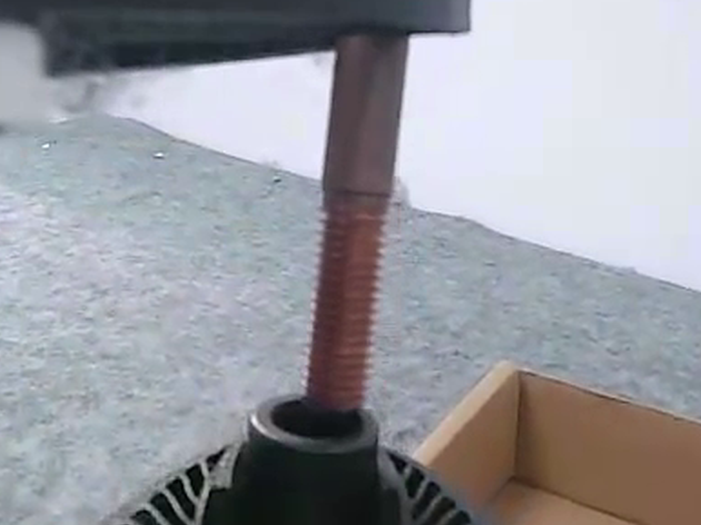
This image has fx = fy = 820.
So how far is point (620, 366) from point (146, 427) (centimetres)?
18.8 centimetres.
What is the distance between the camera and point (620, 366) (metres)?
0.334 metres.
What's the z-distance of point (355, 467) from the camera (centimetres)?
11.2 centimetres.
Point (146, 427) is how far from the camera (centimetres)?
28.0 centimetres.
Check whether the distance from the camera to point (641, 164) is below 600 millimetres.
Yes.
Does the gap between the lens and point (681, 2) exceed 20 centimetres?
Yes.
